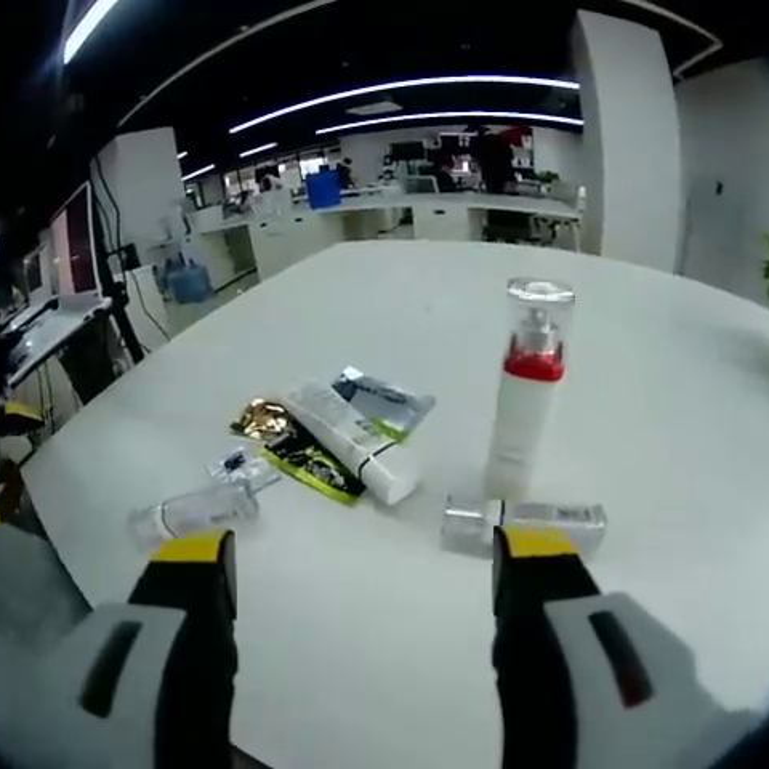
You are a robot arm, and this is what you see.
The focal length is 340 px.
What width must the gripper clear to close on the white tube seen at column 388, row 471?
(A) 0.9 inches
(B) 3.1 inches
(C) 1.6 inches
C
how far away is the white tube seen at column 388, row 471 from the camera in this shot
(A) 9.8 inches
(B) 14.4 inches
A
